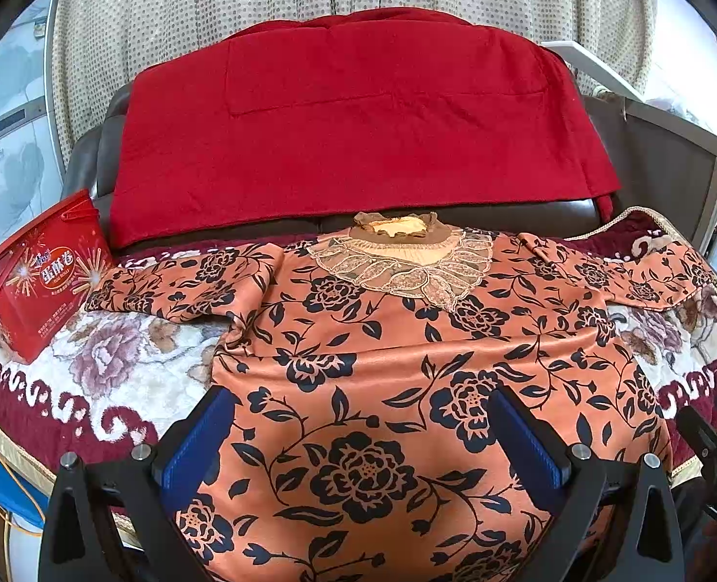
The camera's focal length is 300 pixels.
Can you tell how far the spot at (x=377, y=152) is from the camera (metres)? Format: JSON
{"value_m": 0.519}
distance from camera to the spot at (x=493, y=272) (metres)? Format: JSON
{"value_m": 0.377}
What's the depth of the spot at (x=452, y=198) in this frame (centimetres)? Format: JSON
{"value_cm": 52.0}
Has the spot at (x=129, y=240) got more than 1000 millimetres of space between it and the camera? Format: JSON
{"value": false}
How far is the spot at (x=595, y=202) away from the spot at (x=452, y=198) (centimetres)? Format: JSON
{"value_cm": 35.5}
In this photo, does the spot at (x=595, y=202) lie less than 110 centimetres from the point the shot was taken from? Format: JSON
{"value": true}
